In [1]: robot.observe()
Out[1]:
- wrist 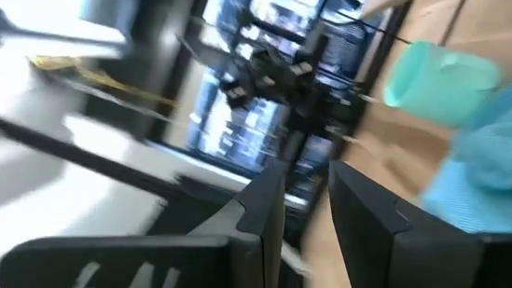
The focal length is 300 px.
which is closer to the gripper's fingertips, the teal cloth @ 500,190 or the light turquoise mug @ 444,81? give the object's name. The teal cloth
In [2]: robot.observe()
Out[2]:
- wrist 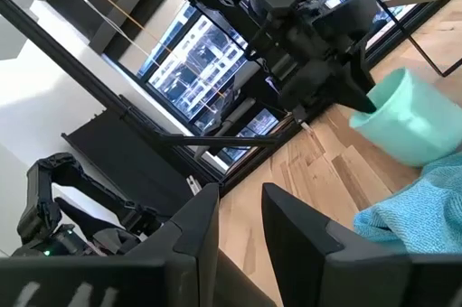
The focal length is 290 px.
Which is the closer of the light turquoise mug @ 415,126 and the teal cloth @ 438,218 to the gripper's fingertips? The teal cloth
